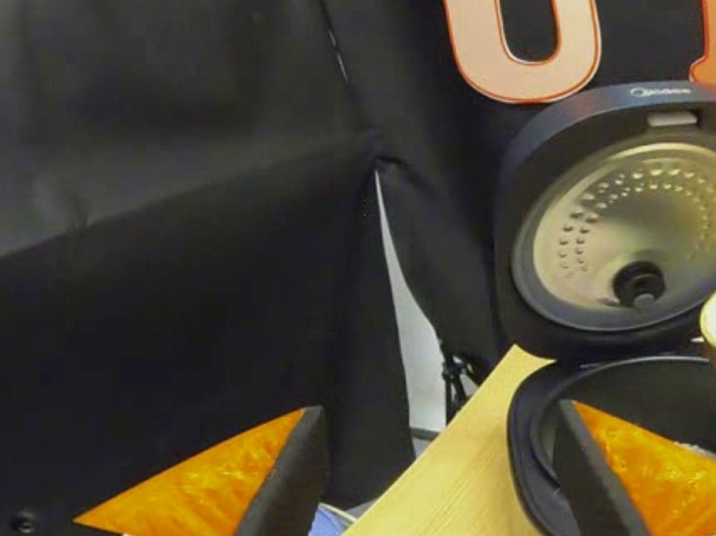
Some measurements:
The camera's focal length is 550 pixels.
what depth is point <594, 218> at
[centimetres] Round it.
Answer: around 34 centimetres
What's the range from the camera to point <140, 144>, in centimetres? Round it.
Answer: around 68 centimetres
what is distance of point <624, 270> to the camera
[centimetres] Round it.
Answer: around 38 centimetres
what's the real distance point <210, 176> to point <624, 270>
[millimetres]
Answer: around 604 millimetres
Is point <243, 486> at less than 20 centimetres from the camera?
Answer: yes
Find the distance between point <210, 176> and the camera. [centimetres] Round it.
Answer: around 77 centimetres
